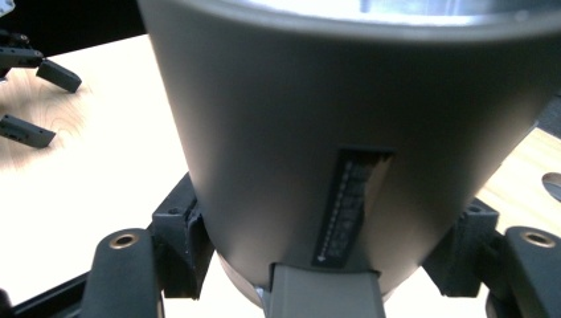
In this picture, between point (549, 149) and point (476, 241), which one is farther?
point (549, 149)

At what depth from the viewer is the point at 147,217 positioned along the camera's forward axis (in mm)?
245

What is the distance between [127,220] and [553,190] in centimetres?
42.3

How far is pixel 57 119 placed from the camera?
0.318 m

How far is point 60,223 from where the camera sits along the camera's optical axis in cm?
23.7

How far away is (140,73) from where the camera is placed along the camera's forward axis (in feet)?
1.273

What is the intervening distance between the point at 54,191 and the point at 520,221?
0.427 meters

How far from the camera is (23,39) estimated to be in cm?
31.4

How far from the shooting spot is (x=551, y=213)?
27.4cm

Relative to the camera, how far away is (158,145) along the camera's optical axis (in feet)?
0.990

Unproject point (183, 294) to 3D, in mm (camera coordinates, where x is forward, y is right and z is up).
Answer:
(74, -25, -35)

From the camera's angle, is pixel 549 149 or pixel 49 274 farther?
pixel 549 149

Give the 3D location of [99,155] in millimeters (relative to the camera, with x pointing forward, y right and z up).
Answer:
(288, -181, 3)

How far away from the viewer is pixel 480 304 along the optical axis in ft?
0.701

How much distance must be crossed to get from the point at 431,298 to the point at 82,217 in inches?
11.29

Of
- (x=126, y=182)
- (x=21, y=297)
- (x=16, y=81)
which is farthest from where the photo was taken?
(x=16, y=81)

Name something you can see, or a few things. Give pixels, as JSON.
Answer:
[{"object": "grey cylindrical canister", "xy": [331, 133]}]

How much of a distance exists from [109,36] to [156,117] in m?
1.130
